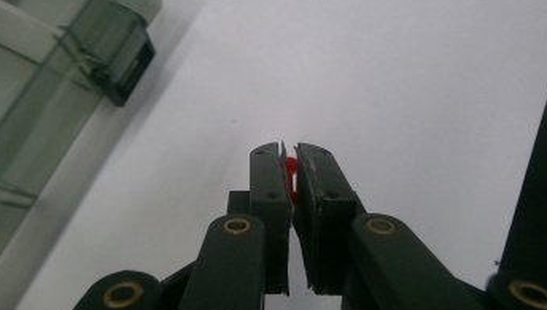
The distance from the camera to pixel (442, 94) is 16.3 cm.
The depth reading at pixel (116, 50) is 11.1 cm.
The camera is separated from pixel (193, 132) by 13.9 cm.
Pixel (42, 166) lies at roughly 11.2 cm from the camera.
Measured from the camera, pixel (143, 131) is 13.6 cm away.
